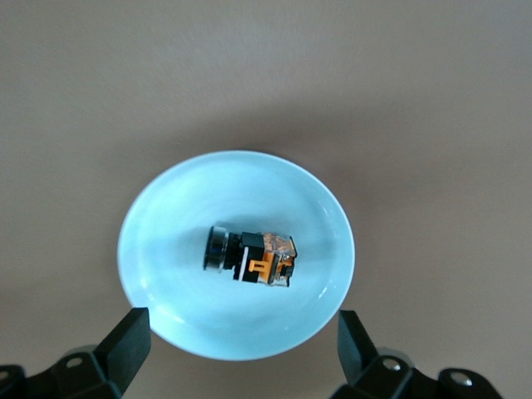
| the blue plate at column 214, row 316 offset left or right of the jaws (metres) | left by 0.036 |
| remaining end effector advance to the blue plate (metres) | 0.121 |
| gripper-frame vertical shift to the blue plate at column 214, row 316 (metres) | down by 0.059 |
